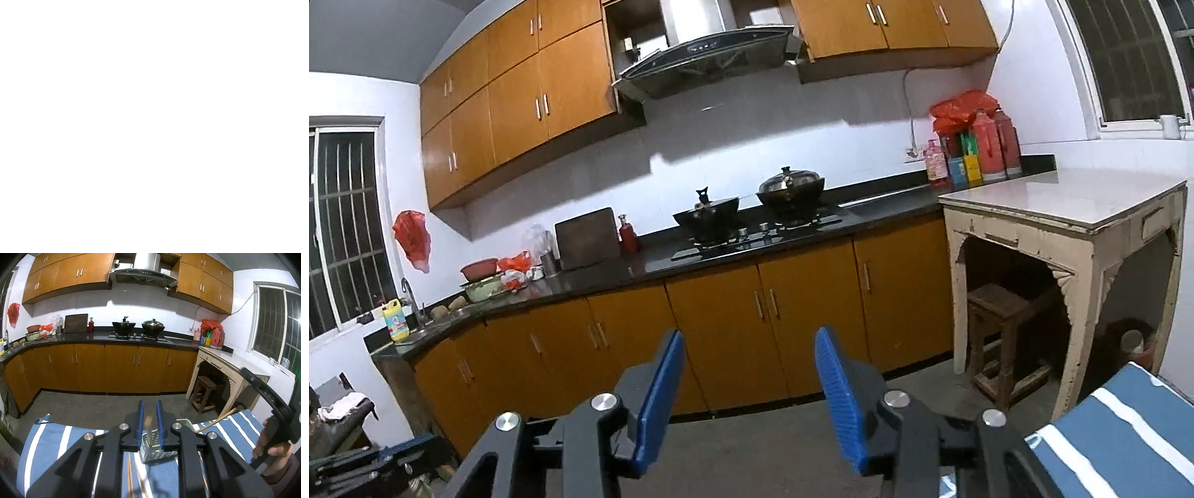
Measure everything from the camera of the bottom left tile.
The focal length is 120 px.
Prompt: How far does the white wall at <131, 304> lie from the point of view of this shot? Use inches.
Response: It's about 59.0 inches away.

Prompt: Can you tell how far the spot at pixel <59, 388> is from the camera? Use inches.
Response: Roughly 50.8 inches.

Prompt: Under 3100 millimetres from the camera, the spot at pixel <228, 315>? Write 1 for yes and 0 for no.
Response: 1

